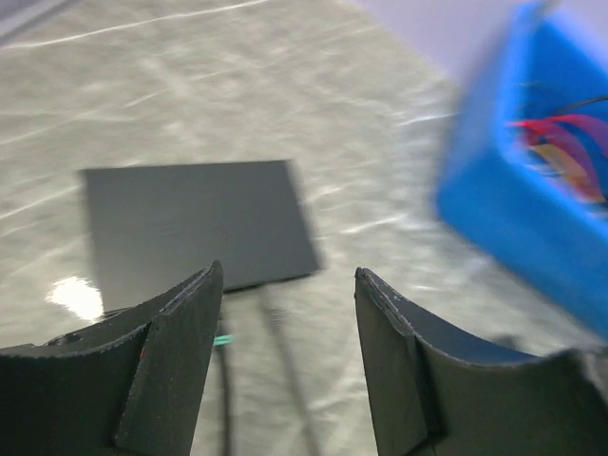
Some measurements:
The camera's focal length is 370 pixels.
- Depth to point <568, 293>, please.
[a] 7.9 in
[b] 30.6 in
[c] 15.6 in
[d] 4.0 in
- [c] 15.6 in
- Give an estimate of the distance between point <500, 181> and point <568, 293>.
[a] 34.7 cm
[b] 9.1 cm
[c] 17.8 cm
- [c] 17.8 cm
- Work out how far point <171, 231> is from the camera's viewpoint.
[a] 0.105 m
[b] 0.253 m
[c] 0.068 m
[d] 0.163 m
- [b] 0.253 m
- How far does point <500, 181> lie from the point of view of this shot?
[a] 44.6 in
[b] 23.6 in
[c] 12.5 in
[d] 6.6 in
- [c] 12.5 in
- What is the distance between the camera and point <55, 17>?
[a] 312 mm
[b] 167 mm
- [a] 312 mm
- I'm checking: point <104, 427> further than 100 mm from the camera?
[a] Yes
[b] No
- [b] No
